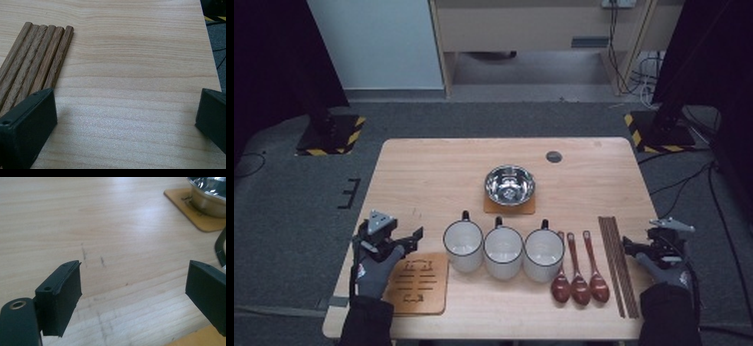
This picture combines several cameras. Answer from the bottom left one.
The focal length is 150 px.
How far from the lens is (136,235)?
230mm

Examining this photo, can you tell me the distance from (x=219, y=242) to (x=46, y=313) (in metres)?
0.19

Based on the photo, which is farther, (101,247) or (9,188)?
(9,188)

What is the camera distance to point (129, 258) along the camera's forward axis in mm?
201

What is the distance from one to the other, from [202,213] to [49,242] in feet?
0.87

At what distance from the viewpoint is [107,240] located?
220mm

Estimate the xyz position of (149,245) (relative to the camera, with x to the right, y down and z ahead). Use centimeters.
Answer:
(5.2, -2.3, 21.9)

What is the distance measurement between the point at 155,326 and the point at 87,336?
6.5cm

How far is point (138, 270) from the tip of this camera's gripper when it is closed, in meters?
0.08

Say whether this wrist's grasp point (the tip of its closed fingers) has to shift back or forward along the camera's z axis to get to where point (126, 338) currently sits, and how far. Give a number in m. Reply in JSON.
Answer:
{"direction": "forward", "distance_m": 0.027}

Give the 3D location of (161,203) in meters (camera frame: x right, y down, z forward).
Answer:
(0.095, -0.113, 0.294)

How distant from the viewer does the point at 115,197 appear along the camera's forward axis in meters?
0.30

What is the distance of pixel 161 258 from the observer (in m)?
0.20

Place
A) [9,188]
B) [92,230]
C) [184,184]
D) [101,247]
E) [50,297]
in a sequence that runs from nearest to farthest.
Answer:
1. [50,297]
2. [101,247]
3. [92,230]
4. [9,188]
5. [184,184]

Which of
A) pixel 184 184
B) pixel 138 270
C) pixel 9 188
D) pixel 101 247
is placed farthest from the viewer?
pixel 184 184

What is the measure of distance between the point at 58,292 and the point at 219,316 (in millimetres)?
76

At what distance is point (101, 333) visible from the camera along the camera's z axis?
0.467 feet

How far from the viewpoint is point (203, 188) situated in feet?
0.98

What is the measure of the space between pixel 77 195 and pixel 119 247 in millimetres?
154

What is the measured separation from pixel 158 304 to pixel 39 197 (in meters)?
0.27

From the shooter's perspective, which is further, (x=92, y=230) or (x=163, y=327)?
(x=92, y=230)

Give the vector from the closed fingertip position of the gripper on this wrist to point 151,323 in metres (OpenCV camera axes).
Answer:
(0.025, 0.054, 0.037)

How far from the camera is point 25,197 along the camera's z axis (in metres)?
0.28

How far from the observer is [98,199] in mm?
289

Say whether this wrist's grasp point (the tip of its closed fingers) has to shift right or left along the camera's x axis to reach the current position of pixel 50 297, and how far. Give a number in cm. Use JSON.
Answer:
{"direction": "left", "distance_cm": 4.0}

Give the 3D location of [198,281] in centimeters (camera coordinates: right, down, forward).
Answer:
(4.9, 1.2, 8.6)

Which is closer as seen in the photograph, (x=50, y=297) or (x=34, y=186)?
(x=50, y=297)
